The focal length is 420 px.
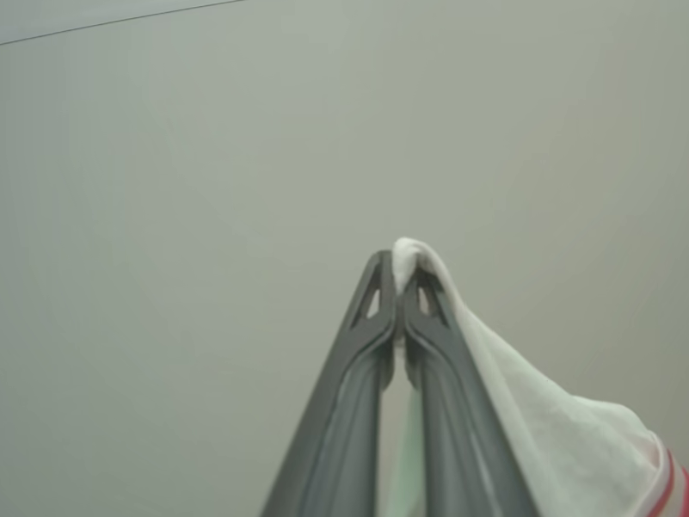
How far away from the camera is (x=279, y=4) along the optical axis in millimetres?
564

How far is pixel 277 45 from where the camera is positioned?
1.823 feet

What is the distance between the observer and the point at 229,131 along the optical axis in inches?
21.12

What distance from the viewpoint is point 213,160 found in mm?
531

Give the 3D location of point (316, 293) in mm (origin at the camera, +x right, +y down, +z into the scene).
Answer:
(-32, 42, 515)

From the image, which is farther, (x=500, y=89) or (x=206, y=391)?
(x=500, y=89)

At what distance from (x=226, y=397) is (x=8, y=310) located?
26.6 cm

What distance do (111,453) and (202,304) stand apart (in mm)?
179

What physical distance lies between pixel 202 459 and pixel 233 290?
18.6cm

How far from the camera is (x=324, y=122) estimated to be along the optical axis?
54.5cm

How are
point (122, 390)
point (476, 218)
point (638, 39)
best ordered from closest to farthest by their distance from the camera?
point (122, 390) → point (476, 218) → point (638, 39)

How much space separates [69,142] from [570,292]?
662mm

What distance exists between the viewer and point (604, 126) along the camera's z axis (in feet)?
1.881

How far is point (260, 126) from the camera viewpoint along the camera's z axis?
1.771 feet

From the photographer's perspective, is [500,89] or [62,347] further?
[500,89]

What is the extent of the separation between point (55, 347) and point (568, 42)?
2.604ft

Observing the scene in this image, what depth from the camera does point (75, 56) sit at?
21.19 inches

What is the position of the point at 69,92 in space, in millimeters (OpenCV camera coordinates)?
(-342, -207, 532)

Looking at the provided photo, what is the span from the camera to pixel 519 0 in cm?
59.2

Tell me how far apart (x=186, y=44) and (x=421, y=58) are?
0.317m

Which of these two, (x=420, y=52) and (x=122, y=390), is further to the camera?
(x=420, y=52)

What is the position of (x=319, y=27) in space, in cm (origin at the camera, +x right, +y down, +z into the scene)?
(-3.4, -31.9, 56.3)

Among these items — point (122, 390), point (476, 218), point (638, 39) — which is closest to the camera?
point (122, 390)
